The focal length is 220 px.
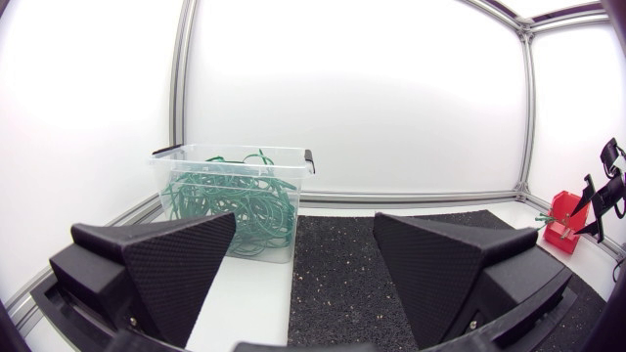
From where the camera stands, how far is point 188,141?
2.018 ft

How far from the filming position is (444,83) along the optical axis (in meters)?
0.574

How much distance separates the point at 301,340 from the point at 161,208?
46.6 centimetres

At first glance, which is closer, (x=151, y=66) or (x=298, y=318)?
(x=298, y=318)

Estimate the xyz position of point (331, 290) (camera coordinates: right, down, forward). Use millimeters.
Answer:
(38, 185, 271)

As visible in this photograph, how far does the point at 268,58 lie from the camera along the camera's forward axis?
0.567 metres

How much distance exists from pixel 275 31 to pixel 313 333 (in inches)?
26.33

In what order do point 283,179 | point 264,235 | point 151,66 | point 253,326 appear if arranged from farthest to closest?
point 151,66 → point 264,235 → point 283,179 → point 253,326

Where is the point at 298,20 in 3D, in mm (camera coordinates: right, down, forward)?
(-14, -396, 543)

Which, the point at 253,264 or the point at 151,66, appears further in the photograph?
the point at 151,66

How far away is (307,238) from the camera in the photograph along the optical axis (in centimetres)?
41.7

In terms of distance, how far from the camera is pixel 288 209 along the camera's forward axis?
0.320m

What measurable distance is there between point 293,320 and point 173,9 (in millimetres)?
766

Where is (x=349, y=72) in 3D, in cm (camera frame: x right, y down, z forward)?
(12.7, -24.0, 57.4)

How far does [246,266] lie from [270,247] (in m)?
0.053

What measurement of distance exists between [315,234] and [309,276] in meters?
0.134

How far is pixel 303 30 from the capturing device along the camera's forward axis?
1.804 ft

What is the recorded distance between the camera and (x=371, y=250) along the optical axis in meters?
0.373

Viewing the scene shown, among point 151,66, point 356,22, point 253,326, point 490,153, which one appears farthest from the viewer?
point 490,153

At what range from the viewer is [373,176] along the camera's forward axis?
63.4 centimetres

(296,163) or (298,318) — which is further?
(296,163)

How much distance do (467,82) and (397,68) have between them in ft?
0.914

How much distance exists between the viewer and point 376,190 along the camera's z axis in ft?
2.110
